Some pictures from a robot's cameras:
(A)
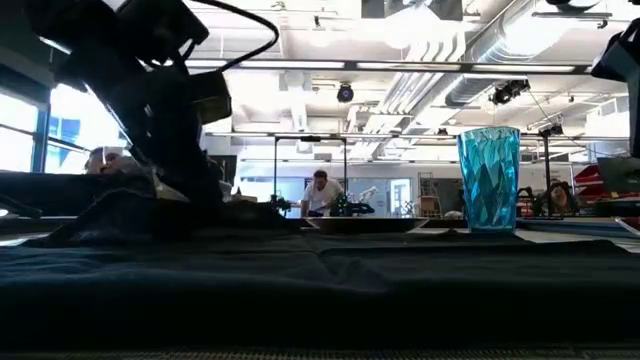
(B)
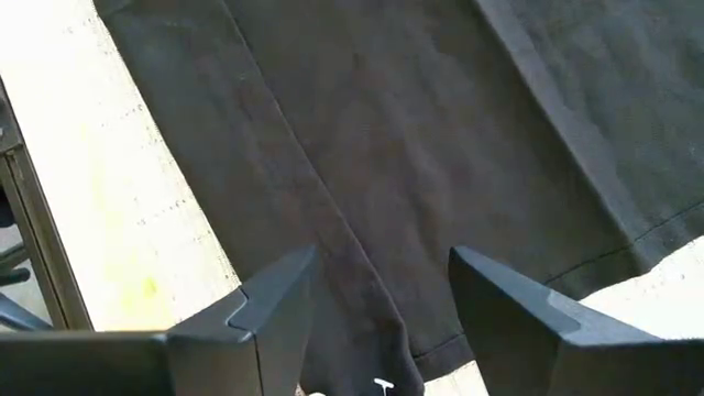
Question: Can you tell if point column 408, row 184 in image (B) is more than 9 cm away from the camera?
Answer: yes

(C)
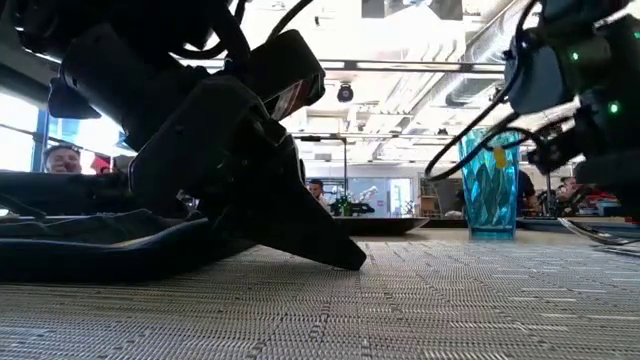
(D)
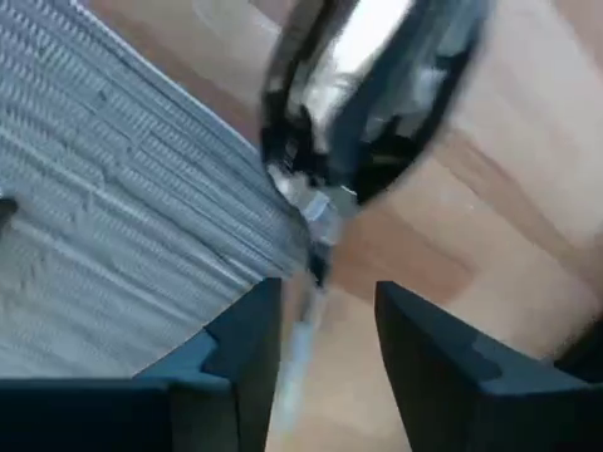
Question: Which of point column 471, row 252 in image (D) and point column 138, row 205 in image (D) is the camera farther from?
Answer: point column 471, row 252 in image (D)

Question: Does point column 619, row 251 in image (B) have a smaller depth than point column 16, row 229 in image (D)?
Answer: no

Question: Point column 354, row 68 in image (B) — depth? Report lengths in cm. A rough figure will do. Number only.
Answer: 18

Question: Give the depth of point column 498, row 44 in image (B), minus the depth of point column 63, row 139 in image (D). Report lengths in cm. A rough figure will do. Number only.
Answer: 9

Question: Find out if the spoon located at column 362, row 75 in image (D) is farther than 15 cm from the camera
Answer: no

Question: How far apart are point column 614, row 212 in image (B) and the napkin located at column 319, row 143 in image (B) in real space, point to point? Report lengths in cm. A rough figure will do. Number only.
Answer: 14

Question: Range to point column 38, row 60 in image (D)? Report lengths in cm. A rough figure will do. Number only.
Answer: 8

